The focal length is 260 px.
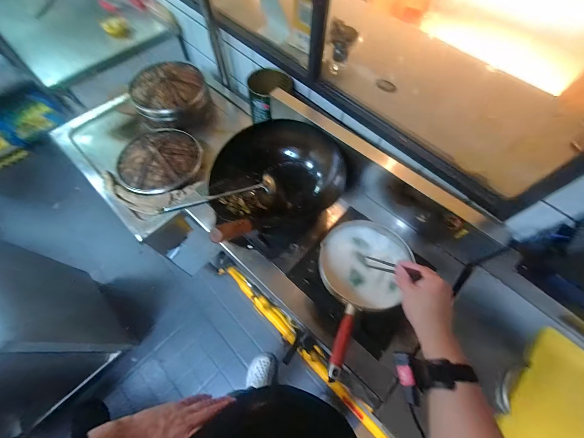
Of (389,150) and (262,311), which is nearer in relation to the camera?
(389,150)

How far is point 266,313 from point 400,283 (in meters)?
0.888

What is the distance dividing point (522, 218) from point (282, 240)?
0.586 metres

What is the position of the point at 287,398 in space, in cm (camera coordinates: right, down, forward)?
(-1.0, 35.5, 50.8)

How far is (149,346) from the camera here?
1322 mm

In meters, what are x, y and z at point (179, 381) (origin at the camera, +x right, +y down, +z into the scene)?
(-0.543, 0.784, 1.239)

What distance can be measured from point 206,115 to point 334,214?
2.256 feet

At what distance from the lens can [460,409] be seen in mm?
335

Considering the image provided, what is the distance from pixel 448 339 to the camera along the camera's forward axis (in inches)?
15.19

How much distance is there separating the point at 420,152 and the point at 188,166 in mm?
736

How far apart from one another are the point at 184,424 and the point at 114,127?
102.7cm

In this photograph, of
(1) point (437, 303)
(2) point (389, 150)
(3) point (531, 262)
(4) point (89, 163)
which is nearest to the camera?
(1) point (437, 303)

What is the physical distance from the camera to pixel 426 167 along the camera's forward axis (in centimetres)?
74.7

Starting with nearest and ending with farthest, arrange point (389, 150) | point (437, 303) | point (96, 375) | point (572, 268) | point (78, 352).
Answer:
1. point (437, 303)
2. point (572, 268)
3. point (389, 150)
4. point (78, 352)
5. point (96, 375)

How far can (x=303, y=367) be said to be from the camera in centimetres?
128.3

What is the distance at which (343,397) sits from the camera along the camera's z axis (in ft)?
3.623

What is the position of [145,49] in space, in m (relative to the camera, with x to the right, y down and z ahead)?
(-0.665, -0.767, 1.166)

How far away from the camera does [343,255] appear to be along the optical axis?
25.64 inches

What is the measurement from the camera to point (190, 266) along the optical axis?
42.94 inches

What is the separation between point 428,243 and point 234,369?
1073 mm

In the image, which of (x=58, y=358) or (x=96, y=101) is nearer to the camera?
(x=58, y=358)

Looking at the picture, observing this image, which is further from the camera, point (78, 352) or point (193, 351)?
point (193, 351)

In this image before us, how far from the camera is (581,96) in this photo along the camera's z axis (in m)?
1.287
